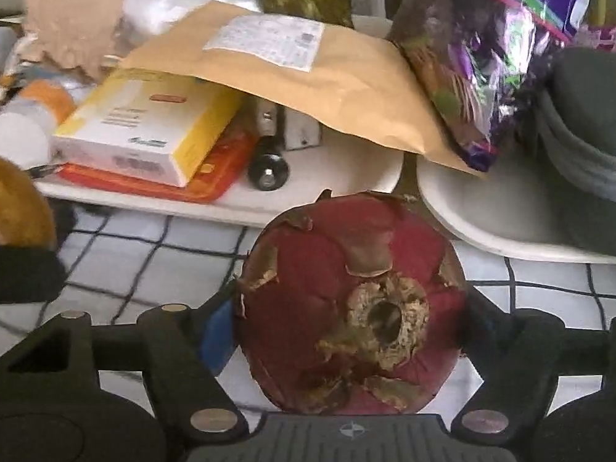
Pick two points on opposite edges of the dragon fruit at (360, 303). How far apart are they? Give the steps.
Physical span ≈ 5.9 cm
Opposite edges: (234, 303), (464, 303)
Apparent span = 464 - 234 = 230 px
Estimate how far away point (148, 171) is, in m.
0.261
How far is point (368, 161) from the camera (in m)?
0.275
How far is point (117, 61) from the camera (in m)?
0.318
